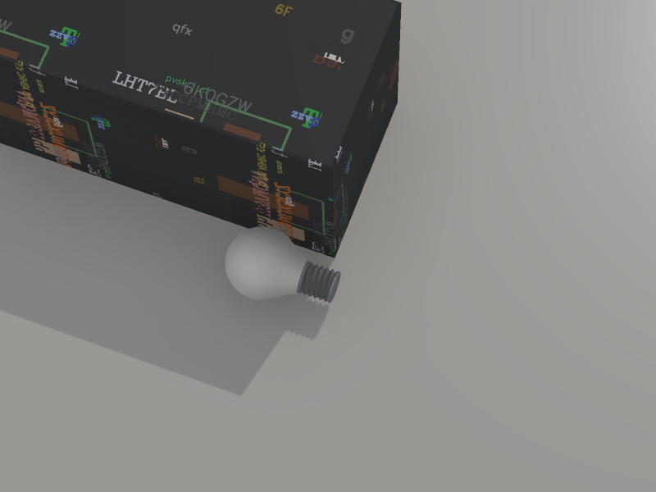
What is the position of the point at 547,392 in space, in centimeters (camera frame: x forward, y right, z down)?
(76.6, 7.6, 5.1)

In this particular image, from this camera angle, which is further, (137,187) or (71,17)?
(137,187)

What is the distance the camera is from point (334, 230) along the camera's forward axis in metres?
0.762

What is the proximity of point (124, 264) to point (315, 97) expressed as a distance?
0.107m

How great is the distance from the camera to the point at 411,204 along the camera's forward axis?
79.4cm

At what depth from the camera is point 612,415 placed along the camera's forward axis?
763 mm

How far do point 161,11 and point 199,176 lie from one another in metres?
0.061

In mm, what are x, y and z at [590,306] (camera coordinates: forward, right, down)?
(778, 92, 21)

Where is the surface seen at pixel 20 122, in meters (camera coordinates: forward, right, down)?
(0.778, -0.108, -0.043)

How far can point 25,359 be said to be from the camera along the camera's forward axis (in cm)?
77.3

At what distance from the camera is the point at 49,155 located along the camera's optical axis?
797 millimetres

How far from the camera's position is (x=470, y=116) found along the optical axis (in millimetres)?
806

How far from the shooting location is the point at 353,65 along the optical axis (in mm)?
728

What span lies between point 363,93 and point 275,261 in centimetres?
7.2

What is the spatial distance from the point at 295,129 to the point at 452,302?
0.325 feet

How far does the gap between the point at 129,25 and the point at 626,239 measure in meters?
0.193

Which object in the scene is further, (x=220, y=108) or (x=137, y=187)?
(x=137, y=187)

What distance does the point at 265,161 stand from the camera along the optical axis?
72.9 cm

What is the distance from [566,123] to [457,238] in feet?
0.198

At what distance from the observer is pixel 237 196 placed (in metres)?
0.766
